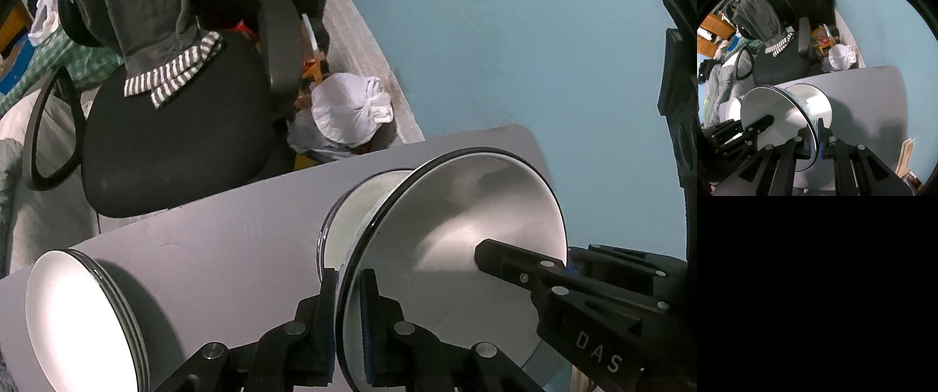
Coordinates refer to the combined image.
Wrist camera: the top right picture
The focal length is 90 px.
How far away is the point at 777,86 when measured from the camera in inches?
10.49

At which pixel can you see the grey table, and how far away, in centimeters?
[870, 98], 20.2 centimeters

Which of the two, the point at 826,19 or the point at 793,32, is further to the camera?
the point at 826,19

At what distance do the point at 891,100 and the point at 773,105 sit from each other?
10.91 inches

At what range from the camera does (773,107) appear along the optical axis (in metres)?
0.147

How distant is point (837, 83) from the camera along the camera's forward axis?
226 millimetres

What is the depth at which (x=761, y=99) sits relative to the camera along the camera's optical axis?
0.127 meters

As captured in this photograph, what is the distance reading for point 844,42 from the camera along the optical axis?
76.5cm

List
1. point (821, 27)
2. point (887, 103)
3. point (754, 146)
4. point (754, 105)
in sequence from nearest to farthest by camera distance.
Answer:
point (754, 146) < point (754, 105) < point (887, 103) < point (821, 27)

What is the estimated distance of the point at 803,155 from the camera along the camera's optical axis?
6.5 centimetres

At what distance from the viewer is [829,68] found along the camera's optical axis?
0.669 metres

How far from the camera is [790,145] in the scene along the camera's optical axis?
0.070 metres

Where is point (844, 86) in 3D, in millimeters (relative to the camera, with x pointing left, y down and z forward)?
(-77, -28, 220)

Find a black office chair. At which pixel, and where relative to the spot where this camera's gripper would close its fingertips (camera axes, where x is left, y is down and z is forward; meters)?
(781, 67), offset (0.201, -0.221, 0.402)

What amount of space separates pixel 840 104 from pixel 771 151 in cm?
18.9

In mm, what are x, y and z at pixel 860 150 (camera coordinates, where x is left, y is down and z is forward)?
(-39, 44, 62)

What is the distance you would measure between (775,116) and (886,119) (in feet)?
0.855

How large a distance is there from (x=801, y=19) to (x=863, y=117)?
525 millimetres

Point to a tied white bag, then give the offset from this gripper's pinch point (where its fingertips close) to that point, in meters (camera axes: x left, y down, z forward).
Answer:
(840, 58), offset (-0.177, -0.297, 0.437)

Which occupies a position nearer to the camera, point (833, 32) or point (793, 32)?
point (793, 32)
